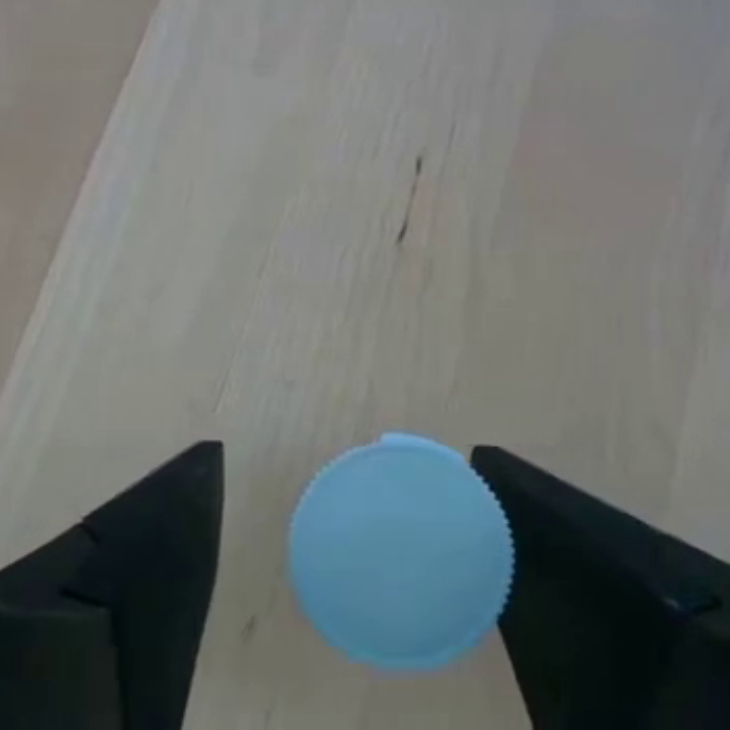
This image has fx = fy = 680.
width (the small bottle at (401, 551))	2.6 cm.
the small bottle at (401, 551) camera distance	7.8 cm.
